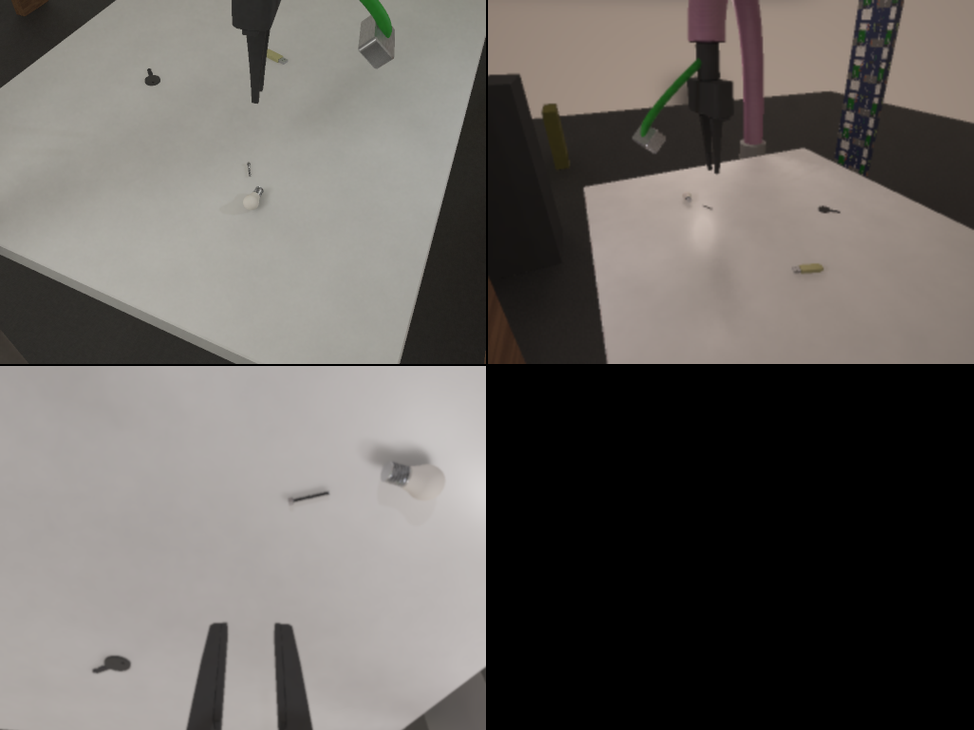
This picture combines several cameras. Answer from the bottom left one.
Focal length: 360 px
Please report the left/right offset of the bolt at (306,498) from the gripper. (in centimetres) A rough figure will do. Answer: 3 centimetres right
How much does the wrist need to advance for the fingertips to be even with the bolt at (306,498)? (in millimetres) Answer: Roughly 99 millimetres
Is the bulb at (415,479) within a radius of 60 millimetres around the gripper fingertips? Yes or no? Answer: No
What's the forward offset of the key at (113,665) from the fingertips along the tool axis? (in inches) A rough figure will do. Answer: Roughly 4 inches
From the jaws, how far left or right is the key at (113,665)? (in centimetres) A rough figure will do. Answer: 14 centimetres left
